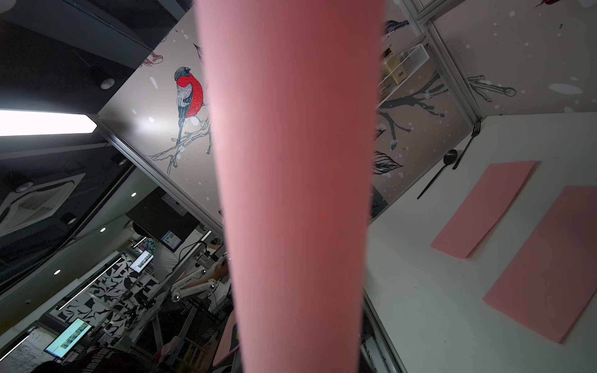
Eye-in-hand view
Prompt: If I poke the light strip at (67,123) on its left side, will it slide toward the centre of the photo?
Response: yes

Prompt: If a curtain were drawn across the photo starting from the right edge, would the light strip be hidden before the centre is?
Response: no

